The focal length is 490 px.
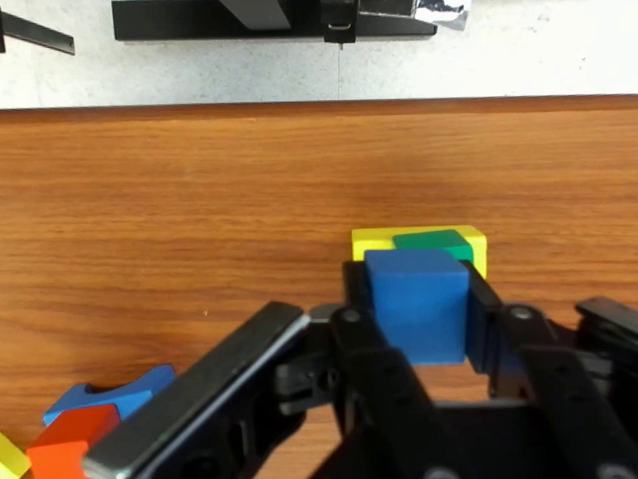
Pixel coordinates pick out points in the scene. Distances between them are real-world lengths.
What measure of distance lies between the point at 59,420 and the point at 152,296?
7.2 centimetres

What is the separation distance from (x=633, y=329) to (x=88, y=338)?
26.1 cm

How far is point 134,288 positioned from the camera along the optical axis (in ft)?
0.873

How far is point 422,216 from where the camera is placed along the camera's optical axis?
24.8cm

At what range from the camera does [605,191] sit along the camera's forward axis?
0.240m

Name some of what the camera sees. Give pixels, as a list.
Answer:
- green block (434, 240)

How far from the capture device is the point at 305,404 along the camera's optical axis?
0.395 ft

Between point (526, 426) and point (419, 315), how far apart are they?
6.5 cm

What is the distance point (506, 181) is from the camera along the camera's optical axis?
0.796ft

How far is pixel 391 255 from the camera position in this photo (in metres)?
0.170

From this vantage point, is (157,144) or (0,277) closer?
(157,144)

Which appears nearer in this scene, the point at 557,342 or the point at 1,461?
the point at 557,342

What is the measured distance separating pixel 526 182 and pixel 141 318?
215 millimetres

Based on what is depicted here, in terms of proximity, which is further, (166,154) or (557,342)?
(166,154)

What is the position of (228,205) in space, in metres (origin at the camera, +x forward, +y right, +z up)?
(0.254, -0.047, 0.017)

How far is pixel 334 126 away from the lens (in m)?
0.243

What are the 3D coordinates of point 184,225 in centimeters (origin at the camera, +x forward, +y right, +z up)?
(25.7, -7.0, 0.7)

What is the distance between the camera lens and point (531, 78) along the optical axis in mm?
936
